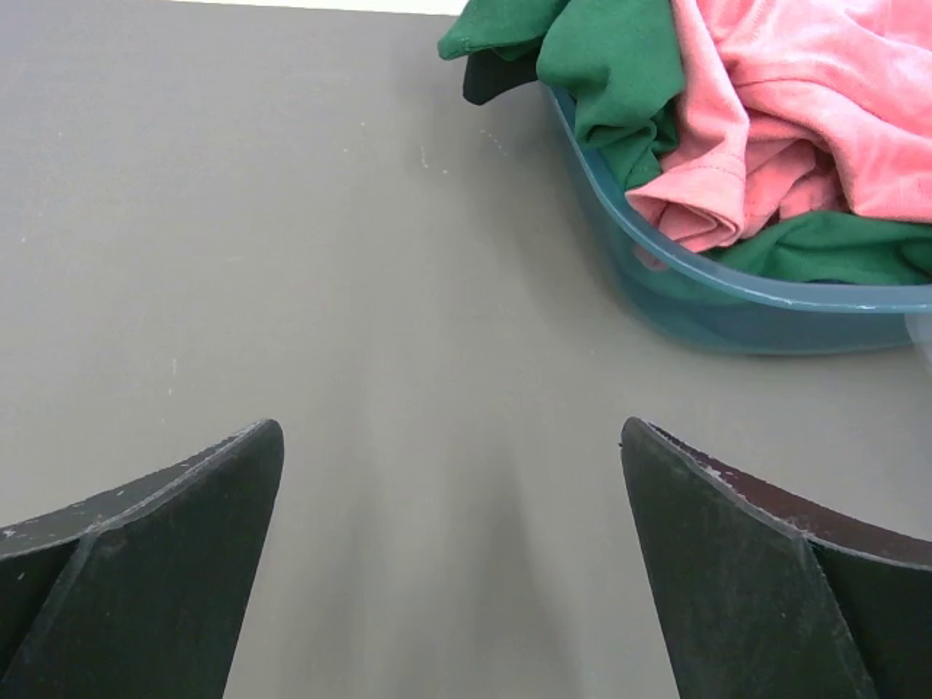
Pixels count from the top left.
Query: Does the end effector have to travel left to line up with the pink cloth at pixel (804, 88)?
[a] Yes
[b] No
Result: b
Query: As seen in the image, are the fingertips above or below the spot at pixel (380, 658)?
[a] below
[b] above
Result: b
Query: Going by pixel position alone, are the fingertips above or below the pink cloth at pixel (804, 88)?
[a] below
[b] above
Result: a
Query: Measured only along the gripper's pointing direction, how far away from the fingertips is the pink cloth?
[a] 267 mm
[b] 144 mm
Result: b
